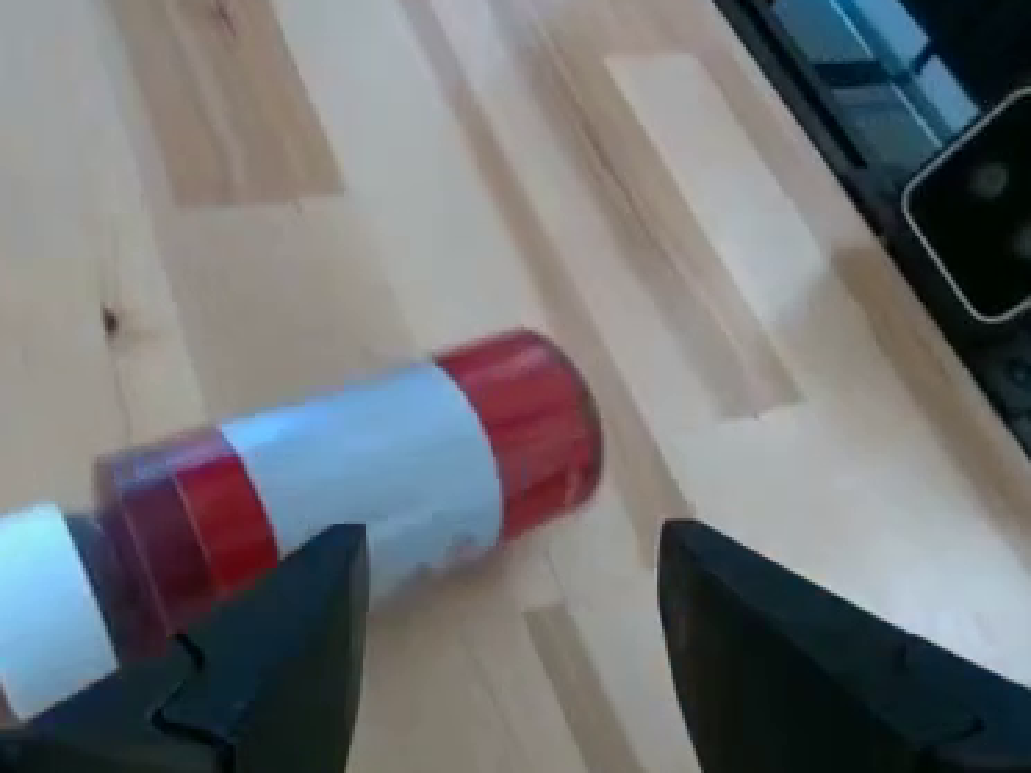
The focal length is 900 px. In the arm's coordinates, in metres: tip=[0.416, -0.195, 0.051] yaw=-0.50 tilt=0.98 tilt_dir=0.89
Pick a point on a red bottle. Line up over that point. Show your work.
Red bottle: pixel (381, 469)
Where the gripper would land: (420, 693)
Gap right in the picture ≈ -0.014 m
Gap up in the picture ≈ 0.022 m
Picture right, in the arm's axes = (cos(yaw), sin(yaw)) = (cos(-0.50), sin(-0.50)) = (0.878, -0.479)
Picture up, in the arm's axes = (-sin(yaw), cos(yaw)) = (0.479, 0.878)
Move = gap right × picture right + gap up × picture up = -0.014 × (0.878, -0.479) + 0.022 × (0.479, 0.878) = (-0.002, 0.026) m
Target = tip + move = (0.416, -0.195) + (-0.002, 0.026) = (0.414, -0.169) m
Distance to move = √((-0.002)² + 0.026²) = 0.026 m
Lined up before the move (within 0.02 m)? 0.026 ≥ 0.02, so no
